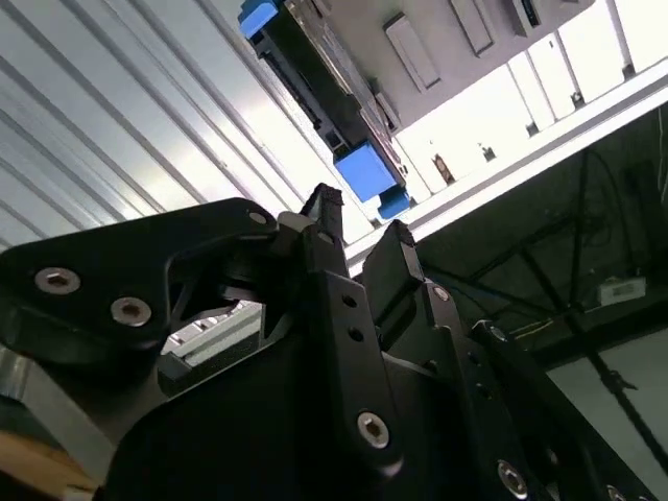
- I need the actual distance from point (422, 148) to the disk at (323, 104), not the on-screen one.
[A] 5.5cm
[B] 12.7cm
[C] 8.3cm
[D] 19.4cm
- [D] 19.4cm
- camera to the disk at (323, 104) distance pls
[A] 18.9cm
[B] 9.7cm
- [A] 18.9cm
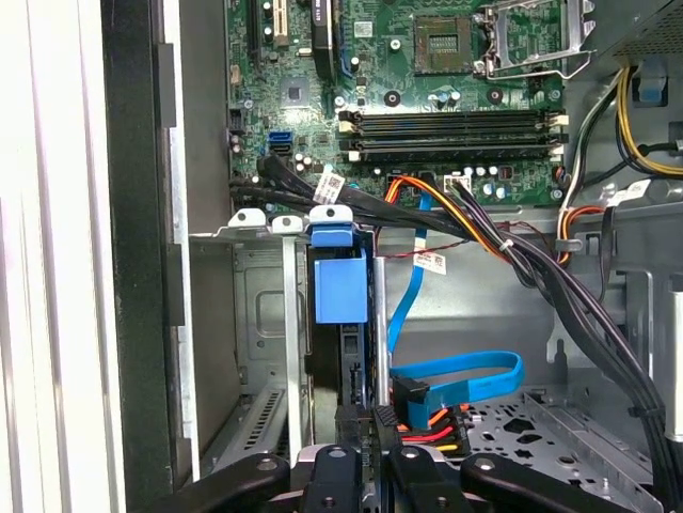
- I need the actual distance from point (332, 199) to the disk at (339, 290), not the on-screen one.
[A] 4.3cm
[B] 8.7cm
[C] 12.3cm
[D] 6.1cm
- [B] 8.7cm
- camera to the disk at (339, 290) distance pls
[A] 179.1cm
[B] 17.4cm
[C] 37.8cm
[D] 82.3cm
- [B] 17.4cm
